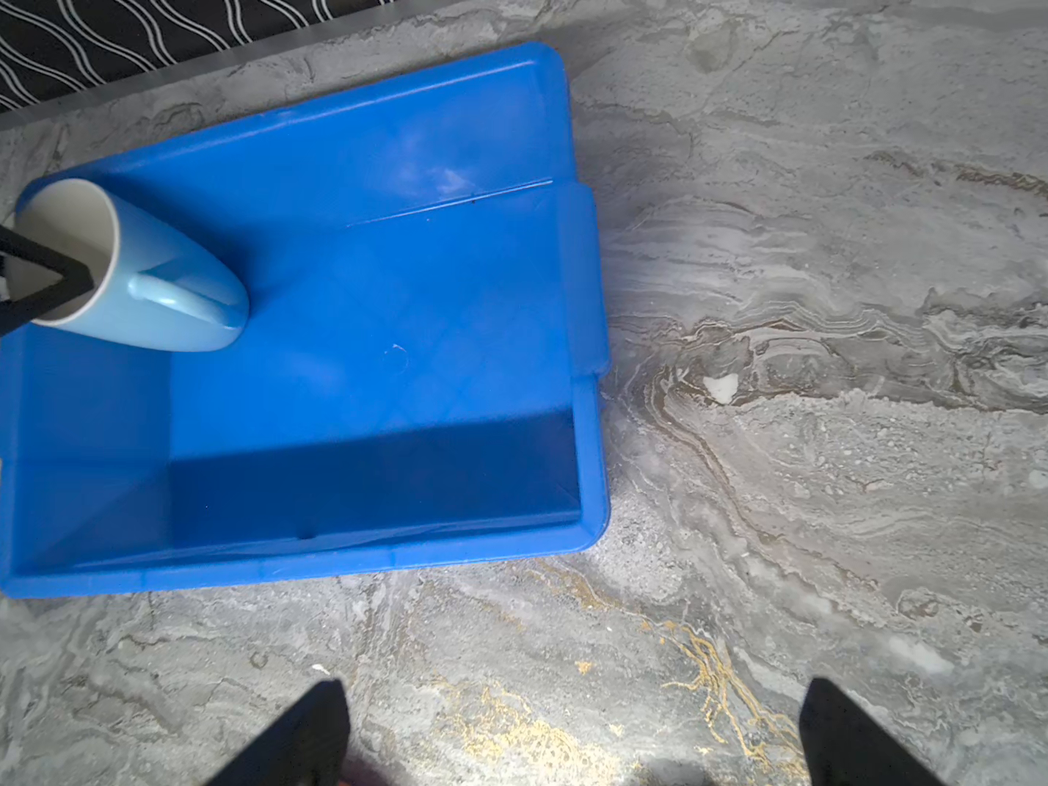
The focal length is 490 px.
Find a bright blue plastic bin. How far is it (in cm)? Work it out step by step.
Position in the image: (290, 560)
Edge pixels: (269, 112), (314, 578)
Size in the image = √((314 - 269)² + (578 - 112)²) = 468 px
Physical size ≈ 24.6 cm
Depth = focal length × physical size / size in the image = 490 × 24.6 / 468 = 25.8 cm
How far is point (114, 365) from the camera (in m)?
0.354
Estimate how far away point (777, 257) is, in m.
0.316
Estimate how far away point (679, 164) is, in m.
0.335
